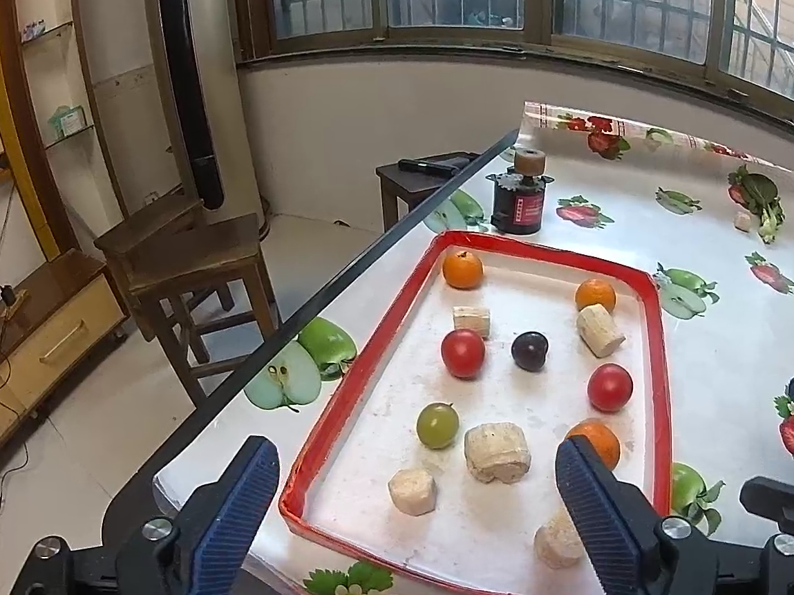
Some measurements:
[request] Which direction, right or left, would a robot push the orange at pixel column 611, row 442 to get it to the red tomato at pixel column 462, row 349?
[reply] Left.
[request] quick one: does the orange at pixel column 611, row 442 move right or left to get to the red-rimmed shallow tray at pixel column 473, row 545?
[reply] Left.
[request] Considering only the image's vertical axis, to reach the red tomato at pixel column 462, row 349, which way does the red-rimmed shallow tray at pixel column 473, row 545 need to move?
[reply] Up.
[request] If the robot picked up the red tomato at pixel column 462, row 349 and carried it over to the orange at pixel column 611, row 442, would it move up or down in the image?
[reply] Down.
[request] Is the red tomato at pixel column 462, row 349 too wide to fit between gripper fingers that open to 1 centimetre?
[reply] Yes.
